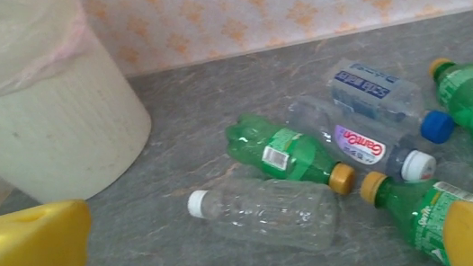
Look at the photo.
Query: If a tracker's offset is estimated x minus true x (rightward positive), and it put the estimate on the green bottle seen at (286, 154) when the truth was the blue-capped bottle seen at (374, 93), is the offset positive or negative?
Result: negative
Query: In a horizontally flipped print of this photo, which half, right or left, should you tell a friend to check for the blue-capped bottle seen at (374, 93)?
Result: left
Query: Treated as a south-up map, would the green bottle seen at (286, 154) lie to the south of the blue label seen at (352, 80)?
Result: no
